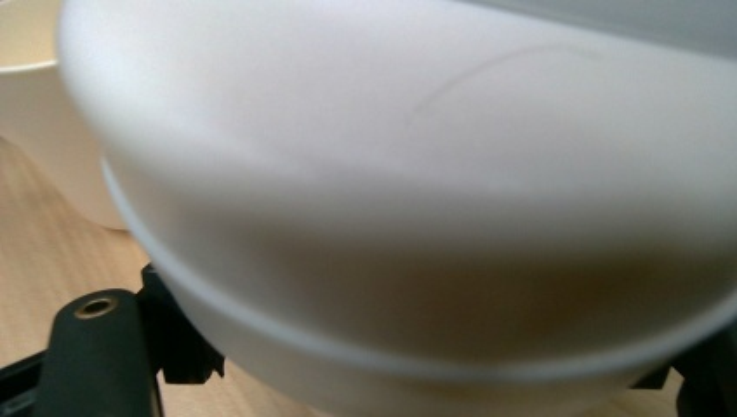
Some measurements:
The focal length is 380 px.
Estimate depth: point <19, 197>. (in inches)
8 inches.

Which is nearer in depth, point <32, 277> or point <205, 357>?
Point <205, 357>.

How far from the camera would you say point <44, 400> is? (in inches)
2 inches.

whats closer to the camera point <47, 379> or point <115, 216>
Point <47, 379>.

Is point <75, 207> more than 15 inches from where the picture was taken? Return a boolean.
False

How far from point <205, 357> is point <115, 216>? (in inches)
6 inches.

